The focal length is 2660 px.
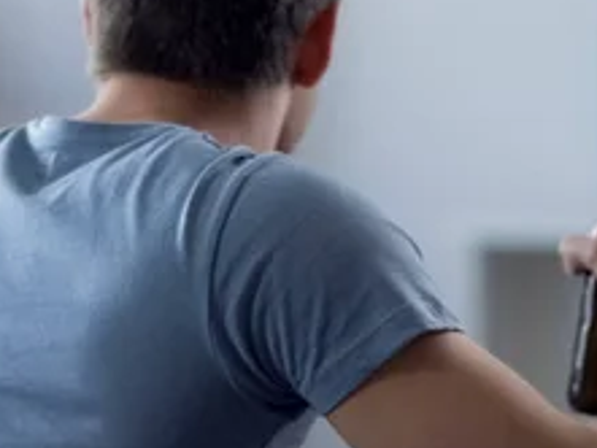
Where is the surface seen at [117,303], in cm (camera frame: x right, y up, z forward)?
(-10, -4, 145)

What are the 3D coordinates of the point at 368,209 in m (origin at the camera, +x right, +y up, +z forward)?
(0.04, 0.01, 1.42)

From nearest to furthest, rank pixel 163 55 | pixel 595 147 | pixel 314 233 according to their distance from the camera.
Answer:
pixel 314 233 < pixel 163 55 < pixel 595 147

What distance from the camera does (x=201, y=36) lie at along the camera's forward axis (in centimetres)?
169

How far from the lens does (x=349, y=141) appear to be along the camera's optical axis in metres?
5.05

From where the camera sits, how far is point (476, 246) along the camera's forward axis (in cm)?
461

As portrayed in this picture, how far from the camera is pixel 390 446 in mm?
1350

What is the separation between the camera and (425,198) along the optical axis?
16.4 feet

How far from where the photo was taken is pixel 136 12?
1.70m

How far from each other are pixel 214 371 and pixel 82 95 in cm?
372

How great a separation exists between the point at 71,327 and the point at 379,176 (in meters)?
3.58

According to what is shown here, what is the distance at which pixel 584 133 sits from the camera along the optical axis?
16.1ft

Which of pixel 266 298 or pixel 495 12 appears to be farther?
pixel 495 12

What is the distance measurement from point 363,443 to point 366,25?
370 cm

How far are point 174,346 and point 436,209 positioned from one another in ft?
11.8

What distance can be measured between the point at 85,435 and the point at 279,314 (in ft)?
0.46

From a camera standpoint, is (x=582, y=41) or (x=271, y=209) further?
(x=582, y=41)

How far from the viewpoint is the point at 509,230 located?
15.0 feet

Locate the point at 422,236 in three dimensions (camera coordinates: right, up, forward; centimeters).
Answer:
(23, -2, 497)

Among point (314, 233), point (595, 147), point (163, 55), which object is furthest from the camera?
point (595, 147)

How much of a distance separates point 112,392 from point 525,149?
11.6 feet

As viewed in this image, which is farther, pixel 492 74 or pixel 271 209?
pixel 492 74

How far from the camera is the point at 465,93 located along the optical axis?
16.3 ft
